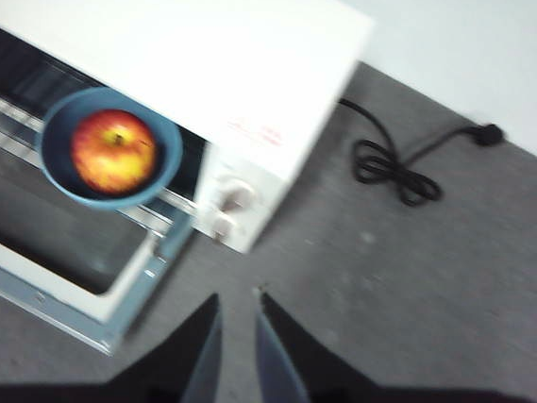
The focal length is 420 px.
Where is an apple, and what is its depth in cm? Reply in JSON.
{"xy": [112, 151], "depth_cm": 35.3}
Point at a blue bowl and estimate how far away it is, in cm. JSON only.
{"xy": [61, 119], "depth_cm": 37.7}
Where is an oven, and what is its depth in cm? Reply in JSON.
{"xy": [248, 80], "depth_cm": 33.7}
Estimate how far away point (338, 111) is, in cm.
61.5
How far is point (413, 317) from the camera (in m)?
0.512
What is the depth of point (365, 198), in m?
0.567
